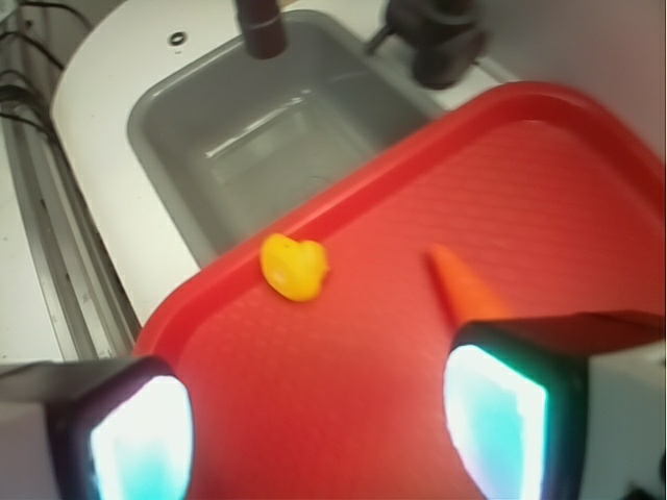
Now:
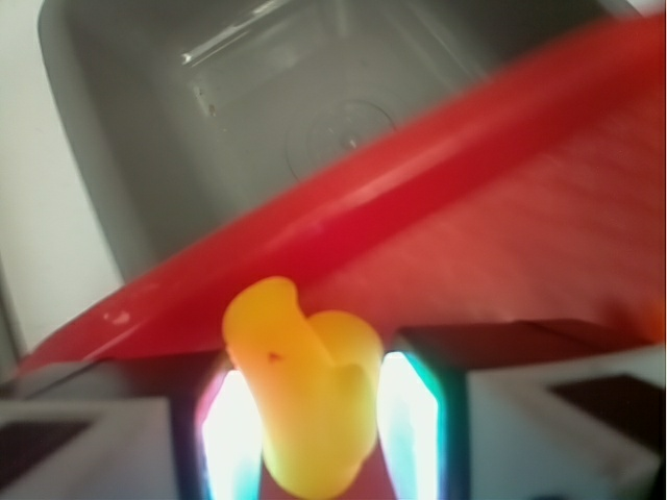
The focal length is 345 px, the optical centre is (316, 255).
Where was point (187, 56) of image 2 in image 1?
[208, 154]
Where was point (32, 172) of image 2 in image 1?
[136, 223]
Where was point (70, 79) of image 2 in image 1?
[155, 170]
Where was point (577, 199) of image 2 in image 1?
[422, 202]
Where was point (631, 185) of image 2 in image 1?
[446, 193]
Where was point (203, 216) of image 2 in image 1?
[234, 245]
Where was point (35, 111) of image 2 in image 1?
[131, 189]
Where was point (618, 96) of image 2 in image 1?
[434, 155]
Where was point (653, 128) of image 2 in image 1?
[457, 166]
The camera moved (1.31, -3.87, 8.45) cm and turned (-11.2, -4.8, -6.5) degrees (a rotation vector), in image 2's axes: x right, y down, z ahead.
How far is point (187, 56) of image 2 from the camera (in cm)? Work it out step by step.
Same point in image 1: (208, 154)
Lens distortion: too large to triangulate
Depth ≈ 16.1 cm
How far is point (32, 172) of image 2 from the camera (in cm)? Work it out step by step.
Same point in image 1: (136, 223)
Lens distortion: too large to triangulate
Depth ≈ 10.6 cm
